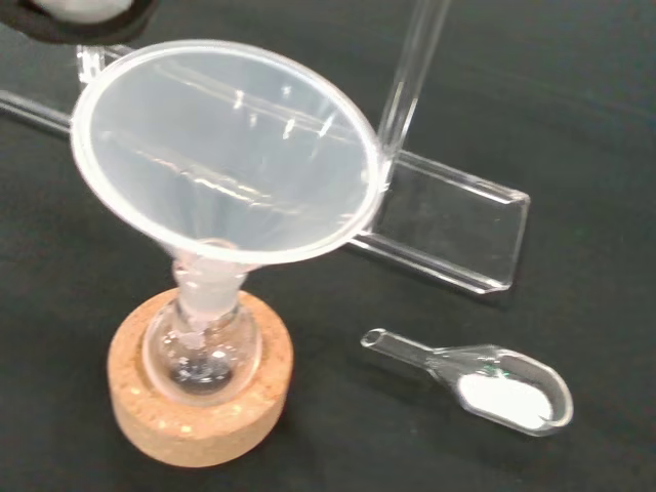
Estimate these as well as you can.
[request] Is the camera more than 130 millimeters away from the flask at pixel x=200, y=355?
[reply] Yes
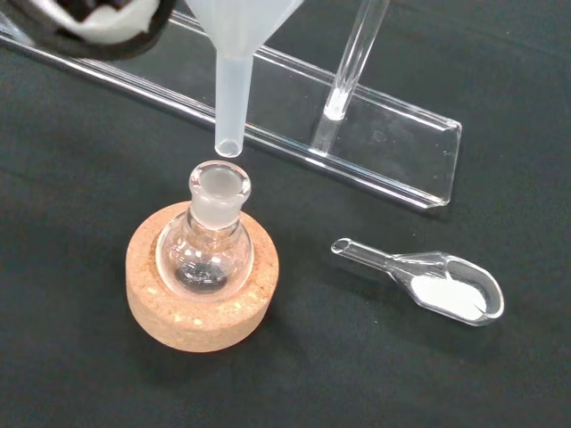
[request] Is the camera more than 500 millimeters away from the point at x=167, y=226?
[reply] No
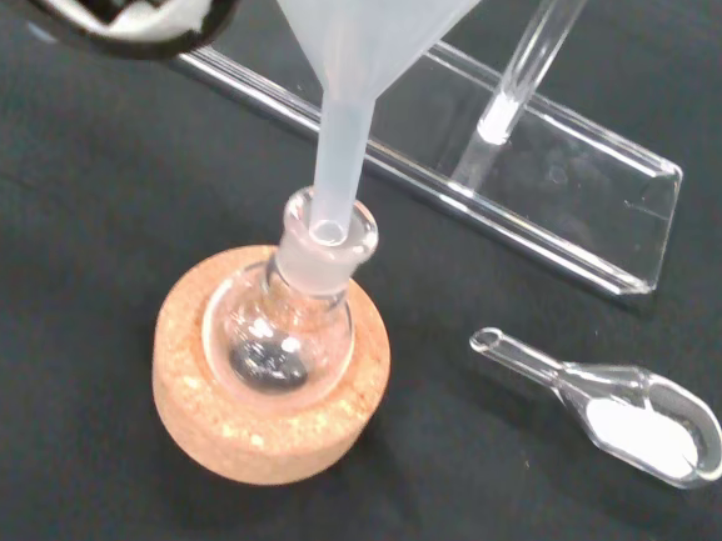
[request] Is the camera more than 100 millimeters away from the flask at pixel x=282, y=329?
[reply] Yes
